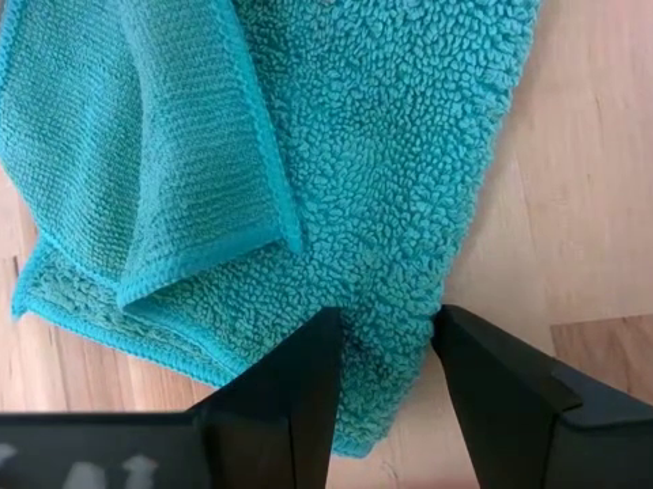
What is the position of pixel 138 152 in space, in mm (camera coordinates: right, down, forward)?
(-51, -25, 123)

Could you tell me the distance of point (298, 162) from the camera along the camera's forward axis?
0.110 meters

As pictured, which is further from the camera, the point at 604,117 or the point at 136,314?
the point at 136,314

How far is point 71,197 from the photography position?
12.8cm

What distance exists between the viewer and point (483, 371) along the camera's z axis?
7.8cm

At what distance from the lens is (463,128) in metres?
0.096

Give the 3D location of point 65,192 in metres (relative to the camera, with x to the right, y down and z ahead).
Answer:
(-0.074, -0.015, 0.129)

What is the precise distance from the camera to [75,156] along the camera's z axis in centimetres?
12.9

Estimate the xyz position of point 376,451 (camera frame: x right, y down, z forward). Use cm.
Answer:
(1.3, 5.4, 11.4)

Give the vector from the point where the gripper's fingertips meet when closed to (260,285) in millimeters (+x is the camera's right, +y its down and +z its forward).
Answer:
(-32, -10, 6)

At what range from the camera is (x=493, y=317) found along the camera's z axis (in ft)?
0.334

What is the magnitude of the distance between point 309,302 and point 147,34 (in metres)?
0.075

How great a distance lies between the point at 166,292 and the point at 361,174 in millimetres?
61

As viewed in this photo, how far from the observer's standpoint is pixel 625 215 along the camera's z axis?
0.091 m

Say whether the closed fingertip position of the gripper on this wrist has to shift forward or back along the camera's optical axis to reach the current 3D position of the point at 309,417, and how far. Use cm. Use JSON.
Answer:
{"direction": "back", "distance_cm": 4.2}

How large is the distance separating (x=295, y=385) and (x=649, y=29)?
10.0cm

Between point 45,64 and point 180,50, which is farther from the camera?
point 45,64

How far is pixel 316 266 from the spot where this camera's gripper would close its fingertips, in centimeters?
2.3

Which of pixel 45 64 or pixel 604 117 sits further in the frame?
pixel 45 64

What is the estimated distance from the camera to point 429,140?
98 mm

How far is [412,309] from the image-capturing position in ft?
0.330

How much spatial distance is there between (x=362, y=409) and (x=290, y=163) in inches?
2.48

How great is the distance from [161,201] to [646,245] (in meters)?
0.109

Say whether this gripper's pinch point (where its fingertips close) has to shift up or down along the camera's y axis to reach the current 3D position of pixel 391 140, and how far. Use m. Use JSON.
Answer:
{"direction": "up", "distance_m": 0.044}
